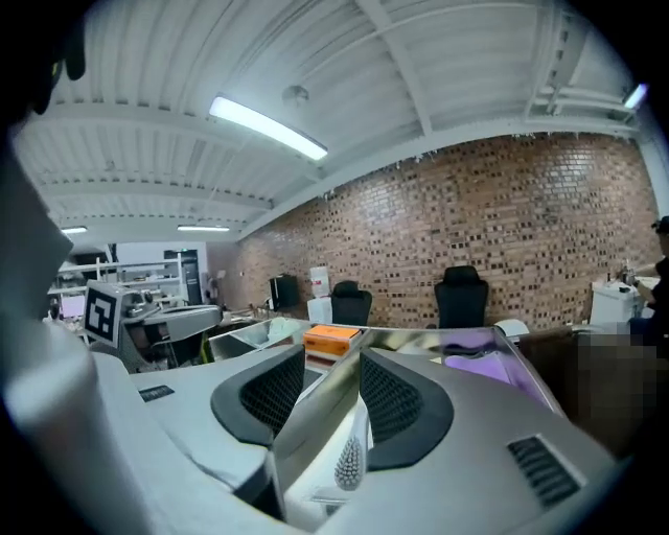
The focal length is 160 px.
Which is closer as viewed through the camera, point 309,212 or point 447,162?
point 447,162

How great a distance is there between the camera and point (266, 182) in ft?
12.178

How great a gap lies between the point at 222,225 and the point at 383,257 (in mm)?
6126

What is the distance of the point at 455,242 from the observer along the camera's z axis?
75.59 inches

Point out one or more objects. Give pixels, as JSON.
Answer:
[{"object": "brush", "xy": [350, 465]}]

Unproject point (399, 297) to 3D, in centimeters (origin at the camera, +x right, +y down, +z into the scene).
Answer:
(122.4, 37.0, 249.1)

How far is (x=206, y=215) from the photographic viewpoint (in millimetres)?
4752

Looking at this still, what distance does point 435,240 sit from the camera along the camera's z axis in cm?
210.3

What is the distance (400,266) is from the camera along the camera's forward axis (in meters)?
2.471

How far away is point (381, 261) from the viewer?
8.823ft

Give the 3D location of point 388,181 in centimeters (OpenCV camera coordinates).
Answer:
(111.2, -171.3, 250.1)

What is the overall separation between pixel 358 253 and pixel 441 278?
5.023 ft

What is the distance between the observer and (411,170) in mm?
2227

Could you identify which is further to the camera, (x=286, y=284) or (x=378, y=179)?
(x=286, y=284)

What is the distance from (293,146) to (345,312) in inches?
96.16

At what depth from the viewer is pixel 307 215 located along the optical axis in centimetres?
381.0

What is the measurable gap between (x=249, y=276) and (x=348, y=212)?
483.8 cm
